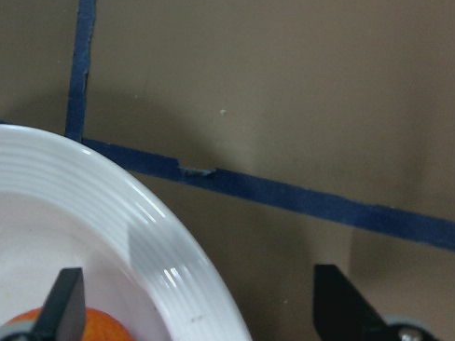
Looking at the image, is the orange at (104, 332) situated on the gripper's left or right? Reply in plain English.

From the hand's current position, the orange at (104, 332) is to the left.

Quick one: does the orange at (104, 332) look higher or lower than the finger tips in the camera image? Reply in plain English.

The orange at (104, 332) is lower in the camera image.

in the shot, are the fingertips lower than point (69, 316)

No.

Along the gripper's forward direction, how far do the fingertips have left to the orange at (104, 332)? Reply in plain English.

The orange at (104, 332) lies ahead of the gripper tips, along the gripper axis, by 1.9 centimeters.

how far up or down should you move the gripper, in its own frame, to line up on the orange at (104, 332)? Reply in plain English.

The TCP, moving up or down in the gripper's own frame to center on the orange at (104, 332), needs to go 3.2 centimeters down.

